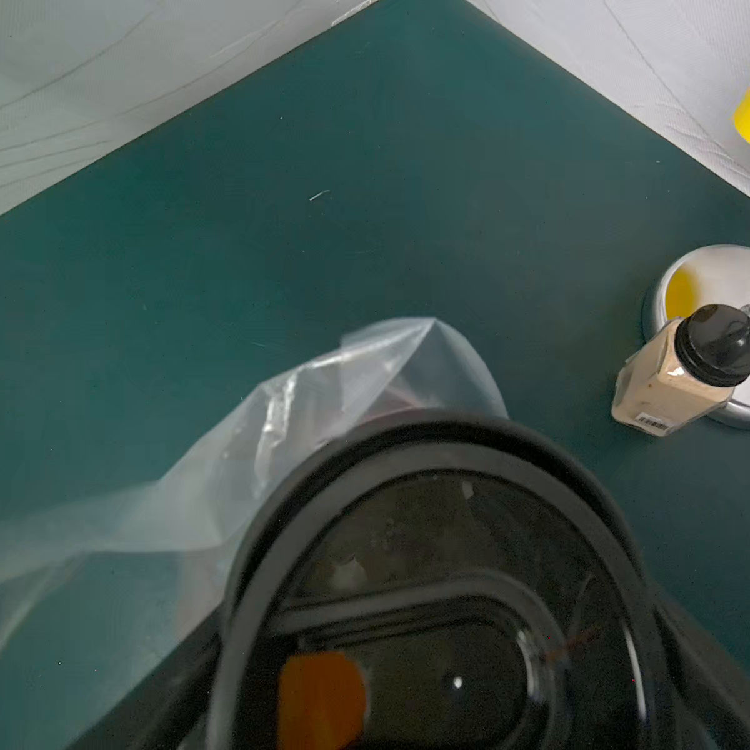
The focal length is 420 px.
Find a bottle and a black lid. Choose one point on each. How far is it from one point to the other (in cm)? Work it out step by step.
Bottle: pixel (681, 376), depth ≈ 25.0 cm
Black lid: pixel (719, 337), depth ≈ 23.5 cm
Difference across the image ≈ 2.4 cm
Depth difference = 25.0 - 23.5 = 1.5 cm
Distance = √(difference across the image² + depth difference²) = √(2.4² + 1.5²) = 2.8 cm
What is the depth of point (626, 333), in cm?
35.5
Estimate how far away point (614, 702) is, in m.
0.07
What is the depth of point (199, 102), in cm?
44.8
